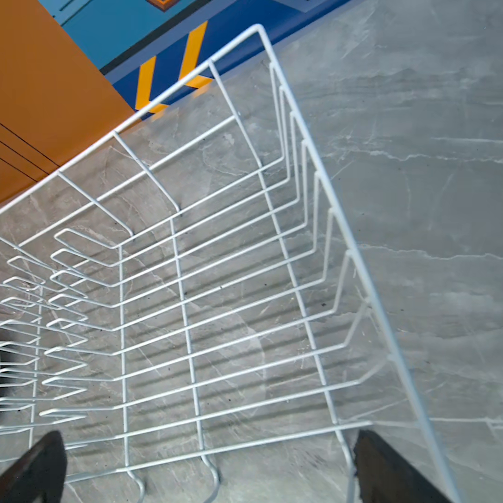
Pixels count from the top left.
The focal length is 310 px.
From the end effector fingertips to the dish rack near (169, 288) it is 0.273 m.
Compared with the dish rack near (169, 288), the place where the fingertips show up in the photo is lower.
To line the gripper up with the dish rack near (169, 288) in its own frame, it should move 0.043 m to the left and 0.094 m down.
